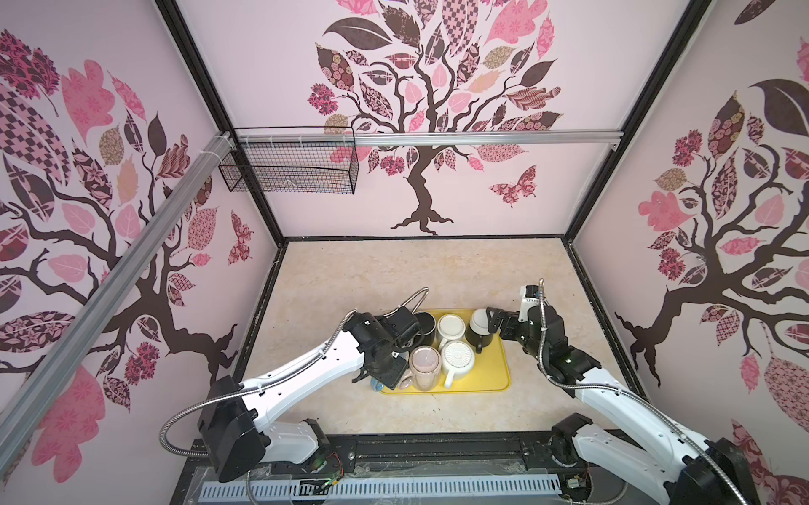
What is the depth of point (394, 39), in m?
0.760
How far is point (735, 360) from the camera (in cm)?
64.1
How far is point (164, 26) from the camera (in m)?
0.699
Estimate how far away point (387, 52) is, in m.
0.785
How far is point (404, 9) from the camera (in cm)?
71.5
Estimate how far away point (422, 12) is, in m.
0.721
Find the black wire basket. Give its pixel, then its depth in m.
(259, 158), 0.966 m
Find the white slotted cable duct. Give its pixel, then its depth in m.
(518, 482), 0.719 m
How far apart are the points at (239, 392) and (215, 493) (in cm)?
51.1
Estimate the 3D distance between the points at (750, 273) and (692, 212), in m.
0.187
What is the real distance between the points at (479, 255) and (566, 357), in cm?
62.1
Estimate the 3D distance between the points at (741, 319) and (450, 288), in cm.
71.1
